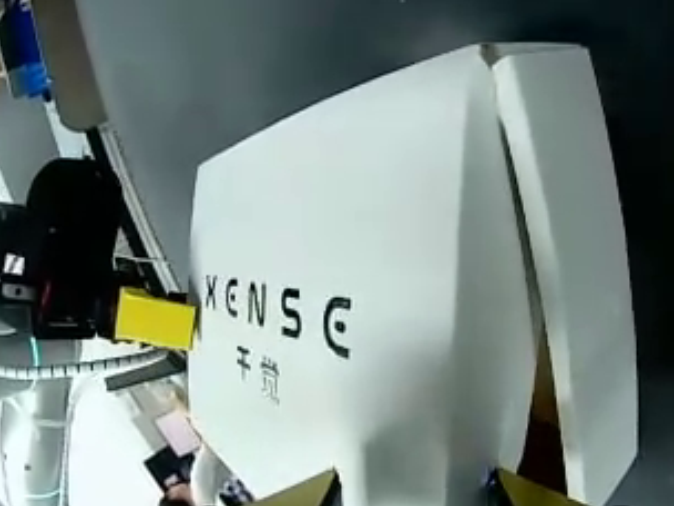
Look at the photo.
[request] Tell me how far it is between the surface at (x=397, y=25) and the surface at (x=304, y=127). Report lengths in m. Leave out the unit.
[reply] 0.049
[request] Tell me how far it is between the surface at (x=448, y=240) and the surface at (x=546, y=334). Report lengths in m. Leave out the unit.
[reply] 0.040
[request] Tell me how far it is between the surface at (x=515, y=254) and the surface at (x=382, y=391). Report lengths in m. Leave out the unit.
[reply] 0.043
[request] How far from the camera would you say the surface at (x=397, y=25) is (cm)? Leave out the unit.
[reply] 14.6
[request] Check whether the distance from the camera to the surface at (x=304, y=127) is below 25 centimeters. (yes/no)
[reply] Yes.
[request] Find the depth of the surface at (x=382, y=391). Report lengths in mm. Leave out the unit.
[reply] 103
